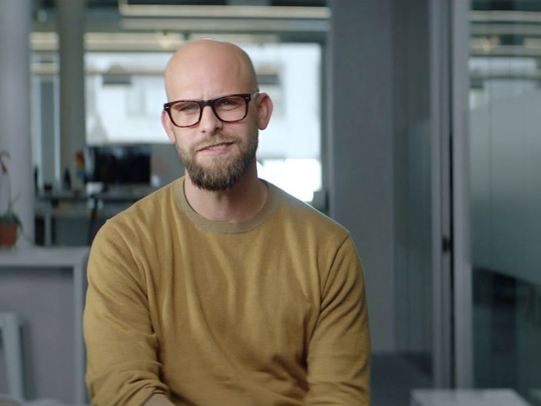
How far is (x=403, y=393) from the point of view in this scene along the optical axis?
5.77 meters

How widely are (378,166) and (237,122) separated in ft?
18.7

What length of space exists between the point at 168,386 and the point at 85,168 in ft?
27.0

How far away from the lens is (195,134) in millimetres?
1538

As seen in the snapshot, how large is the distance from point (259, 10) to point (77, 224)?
19.7ft

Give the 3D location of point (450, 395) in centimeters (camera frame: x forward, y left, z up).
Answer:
(313, -57, -61)

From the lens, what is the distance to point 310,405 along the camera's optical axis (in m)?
1.63

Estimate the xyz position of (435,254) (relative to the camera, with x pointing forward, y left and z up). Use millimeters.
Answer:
(5733, -960, -297)

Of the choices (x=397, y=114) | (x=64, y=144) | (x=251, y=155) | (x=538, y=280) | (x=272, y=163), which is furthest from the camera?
(x=272, y=163)

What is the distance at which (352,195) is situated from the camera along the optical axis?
7.17 metres

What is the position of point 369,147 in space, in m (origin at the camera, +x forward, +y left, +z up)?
(7.14, -0.72, 0.40)

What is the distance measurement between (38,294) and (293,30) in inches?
486

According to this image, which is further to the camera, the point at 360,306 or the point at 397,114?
the point at 397,114

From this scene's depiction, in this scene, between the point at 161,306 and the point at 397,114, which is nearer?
the point at 161,306

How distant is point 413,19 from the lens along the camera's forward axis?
21.7 ft

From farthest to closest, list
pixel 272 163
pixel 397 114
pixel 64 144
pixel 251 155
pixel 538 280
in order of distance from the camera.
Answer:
pixel 272 163
pixel 64 144
pixel 397 114
pixel 538 280
pixel 251 155

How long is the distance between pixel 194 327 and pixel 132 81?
58.5 feet

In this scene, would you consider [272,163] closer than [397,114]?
No

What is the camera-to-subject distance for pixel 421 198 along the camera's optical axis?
627 cm

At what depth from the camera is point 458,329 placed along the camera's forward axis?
5226 mm

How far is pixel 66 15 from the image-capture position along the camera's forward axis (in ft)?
37.9

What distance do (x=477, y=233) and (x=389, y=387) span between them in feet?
4.51

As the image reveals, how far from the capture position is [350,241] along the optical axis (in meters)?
1.69
